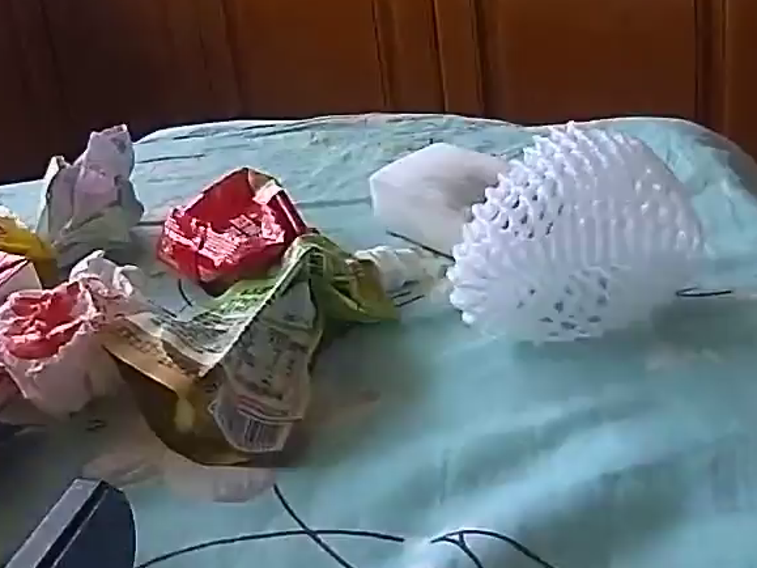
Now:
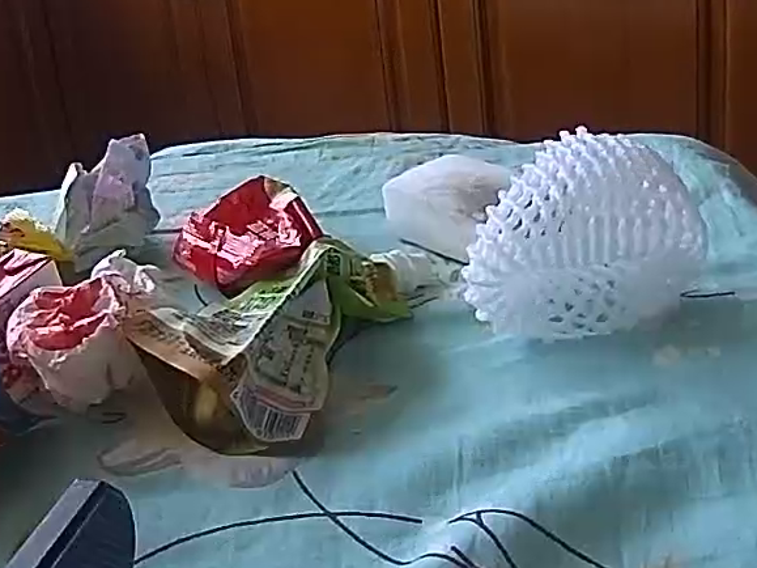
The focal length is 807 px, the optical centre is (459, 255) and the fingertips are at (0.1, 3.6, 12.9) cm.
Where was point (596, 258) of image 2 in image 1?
[587, 259]
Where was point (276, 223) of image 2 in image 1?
[259, 218]
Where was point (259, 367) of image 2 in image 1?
[239, 374]
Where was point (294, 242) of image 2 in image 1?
[278, 239]
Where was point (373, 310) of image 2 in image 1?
[357, 312]
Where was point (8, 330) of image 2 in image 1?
out of view
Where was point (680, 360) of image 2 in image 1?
[675, 365]
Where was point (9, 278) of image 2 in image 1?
out of view
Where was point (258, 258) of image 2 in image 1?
[240, 256]
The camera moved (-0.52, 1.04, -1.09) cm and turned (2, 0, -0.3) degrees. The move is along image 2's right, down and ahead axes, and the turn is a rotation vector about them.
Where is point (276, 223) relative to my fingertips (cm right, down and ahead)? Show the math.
Match in image 1: (259, 218)
Lens distortion: small
Corrected for the turn = (259, 218) rotated by (-2, 0, 0.3) degrees = (259, 245)
Parallax in y = 245 - 223 = 22 px
Pixels from centre = 245 - 255 = -10 px
Depth = (focal length × move down - pixels from centre × move ahead) / parallax = (807 × 1.04 - (-10) × (-1.09)) / 22 = (839.28 - 10.9) / 22 = 828.38 / 22 = 37.7 cm
Right of the camera ≈ -8.7 cm
Down from the camera ≈ -1.6 cm
Offset = (right, down, depth) - fingertips = (-8.7, -1.6, 37.7) - (0.1, 3.6, 12.9) = (-8.8, -5.2, 24.8) cm
Between the fingers? no
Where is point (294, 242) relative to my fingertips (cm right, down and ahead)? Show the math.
Match in image 1: (278, 239)
Lens distortion: small
Corrected for the turn = (278, 239) rotated by (-2, 0, 0.3) degrees = (278, 266)
Parallax in y = 266 - 242 = 24 px
Pixels from centre = 266 - 255 = 11 px
Depth = (focal length × move down - pixels from centre × move ahead) / parallax = (807 × 1.04 - 11 × (-1.09)) / 24 = (839.28 - (-11.99)) / 24 = 851.27 / 24 = 35.5 cm
Right of the camera = (x - centre x) × depth / focal length = (294 - 459) × 35.5 / 807 = -7.3 cm
Down from the camera = (y - centre y) × depth / focal length = (242 - 255) × 35.5 / 807 = -0.6 cm
Offset = (right, down, depth) - fingertips = (-7.3, -0.6, 35.5) - (0.1, 3.6, 12.9) = (-7.4, -4.2, 22.6) cm
Between the fingers? no
